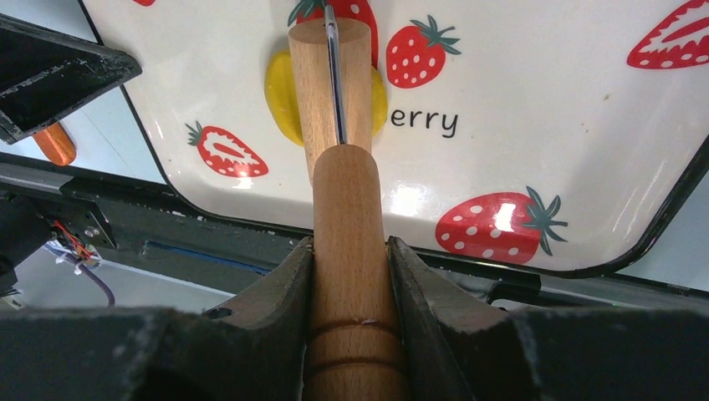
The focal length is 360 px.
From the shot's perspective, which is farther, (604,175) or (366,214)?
(604,175)

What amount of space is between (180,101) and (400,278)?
22.9 centimetres

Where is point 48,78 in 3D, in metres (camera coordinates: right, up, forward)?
(-0.181, 0.072, 0.208)

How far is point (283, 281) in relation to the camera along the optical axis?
0.095 m

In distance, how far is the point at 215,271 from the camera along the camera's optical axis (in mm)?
400

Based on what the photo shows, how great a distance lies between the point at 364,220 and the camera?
12.7 cm

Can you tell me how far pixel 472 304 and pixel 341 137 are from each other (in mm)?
108

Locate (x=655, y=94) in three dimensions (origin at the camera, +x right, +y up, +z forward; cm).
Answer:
(14.6, 5.3, 17.4)

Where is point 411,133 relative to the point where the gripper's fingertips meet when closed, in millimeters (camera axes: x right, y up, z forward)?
(35, 60, 76)

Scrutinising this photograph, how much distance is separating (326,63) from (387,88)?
0.055m

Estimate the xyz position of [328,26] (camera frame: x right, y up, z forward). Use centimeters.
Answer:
(-1.3, 7.9, 16.0)

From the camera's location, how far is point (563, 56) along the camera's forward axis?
0.175 metres

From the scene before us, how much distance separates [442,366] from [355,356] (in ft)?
0.111

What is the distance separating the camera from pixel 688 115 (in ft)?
0.570

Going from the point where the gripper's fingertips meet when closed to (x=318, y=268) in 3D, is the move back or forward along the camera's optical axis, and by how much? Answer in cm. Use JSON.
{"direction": "back", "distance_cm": 3.0}

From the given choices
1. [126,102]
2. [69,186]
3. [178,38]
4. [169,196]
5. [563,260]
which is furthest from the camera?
[69,186]

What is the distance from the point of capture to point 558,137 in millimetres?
202

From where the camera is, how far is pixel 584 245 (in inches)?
9.43

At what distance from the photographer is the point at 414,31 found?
0.187 m

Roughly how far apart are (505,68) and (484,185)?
77 millimetres

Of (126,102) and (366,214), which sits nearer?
(366,214)

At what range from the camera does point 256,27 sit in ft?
0.686

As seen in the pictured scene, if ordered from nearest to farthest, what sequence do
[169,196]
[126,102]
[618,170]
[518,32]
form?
[518,32] < [618,170] < [126,102] < [169,196]

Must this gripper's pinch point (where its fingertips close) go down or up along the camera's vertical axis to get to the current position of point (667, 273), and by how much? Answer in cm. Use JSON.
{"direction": "down", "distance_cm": 3.2}

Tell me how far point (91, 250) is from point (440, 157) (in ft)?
1.482

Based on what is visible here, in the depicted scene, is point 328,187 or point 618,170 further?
point 618,170

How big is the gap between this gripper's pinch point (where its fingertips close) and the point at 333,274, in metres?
0.038
